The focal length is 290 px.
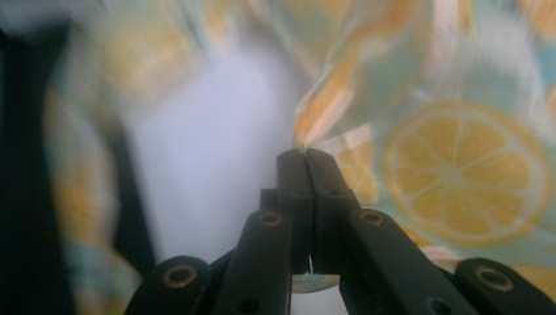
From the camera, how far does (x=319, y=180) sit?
0.09 meters

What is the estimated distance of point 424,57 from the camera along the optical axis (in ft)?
0.57

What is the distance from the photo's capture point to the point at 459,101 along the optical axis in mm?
170

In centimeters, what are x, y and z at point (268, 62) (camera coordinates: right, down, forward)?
(-0.6, -5.7, 17.2)

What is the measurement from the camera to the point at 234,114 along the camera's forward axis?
0.16 meters

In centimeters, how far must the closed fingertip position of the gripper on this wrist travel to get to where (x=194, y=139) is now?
6.4

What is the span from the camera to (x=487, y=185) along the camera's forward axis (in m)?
0.16

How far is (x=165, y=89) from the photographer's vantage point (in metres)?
0.16

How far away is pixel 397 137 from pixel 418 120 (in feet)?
0.05

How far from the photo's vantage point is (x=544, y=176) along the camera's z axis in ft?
0.53

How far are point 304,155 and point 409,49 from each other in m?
0.11

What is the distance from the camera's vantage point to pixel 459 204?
0.530 ft

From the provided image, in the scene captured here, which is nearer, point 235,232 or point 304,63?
point 235,232

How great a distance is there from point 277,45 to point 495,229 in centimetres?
16.3

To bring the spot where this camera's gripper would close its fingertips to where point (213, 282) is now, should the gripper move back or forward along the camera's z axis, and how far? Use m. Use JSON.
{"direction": "back", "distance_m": 0.052}

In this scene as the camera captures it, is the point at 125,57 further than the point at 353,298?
Yes

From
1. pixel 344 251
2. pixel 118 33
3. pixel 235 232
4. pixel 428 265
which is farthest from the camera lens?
pixel 118 33

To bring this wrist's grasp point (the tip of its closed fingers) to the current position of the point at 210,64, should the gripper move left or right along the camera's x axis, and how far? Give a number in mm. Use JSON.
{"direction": "left", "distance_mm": 48}

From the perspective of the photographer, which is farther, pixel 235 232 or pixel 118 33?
pixel 118 33

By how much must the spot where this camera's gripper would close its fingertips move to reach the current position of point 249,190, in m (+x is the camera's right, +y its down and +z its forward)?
(-0.022, 0.009, 0.018)

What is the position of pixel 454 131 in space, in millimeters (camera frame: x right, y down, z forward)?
(102, -15, 164)

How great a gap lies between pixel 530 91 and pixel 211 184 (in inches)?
7.92

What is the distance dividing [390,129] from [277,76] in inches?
2.92

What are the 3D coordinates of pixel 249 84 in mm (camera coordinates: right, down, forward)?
(-16, -42, 165)

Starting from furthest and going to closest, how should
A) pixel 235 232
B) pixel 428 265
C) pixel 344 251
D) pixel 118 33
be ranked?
pixel 118 33 > pixel 235 232 > pixel 344 251 > pixel 428 265

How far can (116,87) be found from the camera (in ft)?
0.53
